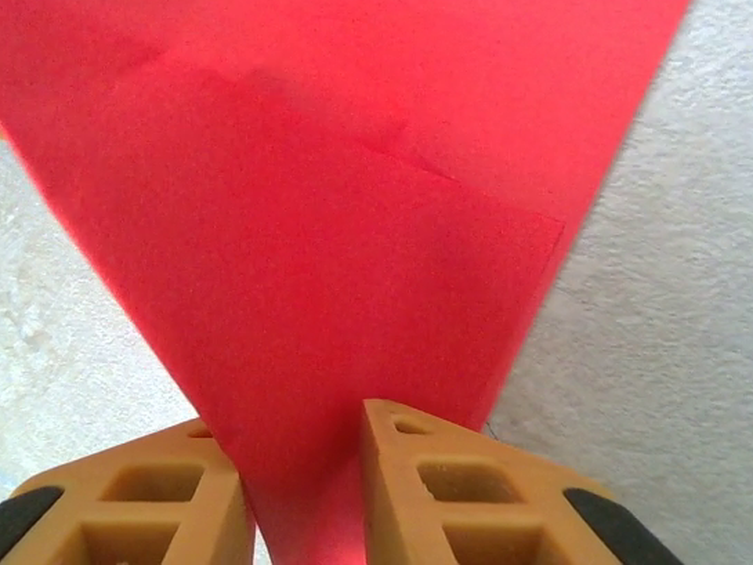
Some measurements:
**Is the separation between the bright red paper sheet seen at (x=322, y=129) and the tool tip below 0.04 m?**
no

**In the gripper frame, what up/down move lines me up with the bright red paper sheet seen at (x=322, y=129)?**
up 0.044 m

